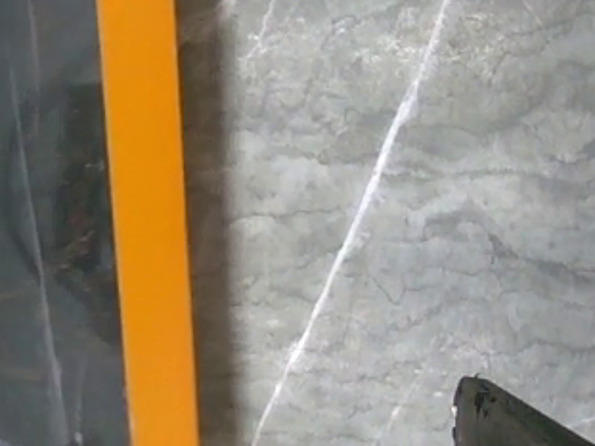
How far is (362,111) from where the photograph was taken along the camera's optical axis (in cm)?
22.2

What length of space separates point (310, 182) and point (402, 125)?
1.23 inches

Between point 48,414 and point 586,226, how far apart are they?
166mm

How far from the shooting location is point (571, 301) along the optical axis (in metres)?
0.207

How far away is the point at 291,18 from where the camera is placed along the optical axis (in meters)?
0.226

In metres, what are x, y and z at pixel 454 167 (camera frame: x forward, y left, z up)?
(0.214, -0.039, 0.014)

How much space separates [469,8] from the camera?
205 millimetres

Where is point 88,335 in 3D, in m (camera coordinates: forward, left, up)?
(0.249, 0.064, -0.035)

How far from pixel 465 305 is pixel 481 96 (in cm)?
5.3

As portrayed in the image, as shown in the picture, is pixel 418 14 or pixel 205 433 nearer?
pixel 418 14

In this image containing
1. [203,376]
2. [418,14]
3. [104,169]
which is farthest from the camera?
[203,376]

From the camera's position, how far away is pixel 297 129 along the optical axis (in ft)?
0.762

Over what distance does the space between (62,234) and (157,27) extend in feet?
0.218

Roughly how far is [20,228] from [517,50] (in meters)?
0.147

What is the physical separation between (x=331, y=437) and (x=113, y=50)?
0.129 meters

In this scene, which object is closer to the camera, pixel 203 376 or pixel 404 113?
pixel 404 113

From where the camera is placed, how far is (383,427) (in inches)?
9.40

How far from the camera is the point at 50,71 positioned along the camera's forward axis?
23.6 cm

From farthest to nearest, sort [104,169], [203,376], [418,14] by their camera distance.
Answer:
[203,376] > [104,169] > [418,14]

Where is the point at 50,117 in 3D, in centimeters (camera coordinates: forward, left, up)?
(23.8, 7.1, 3.0)

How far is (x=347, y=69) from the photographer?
0.728 feet

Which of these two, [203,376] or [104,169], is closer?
[104,169]

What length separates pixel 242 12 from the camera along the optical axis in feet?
0.762
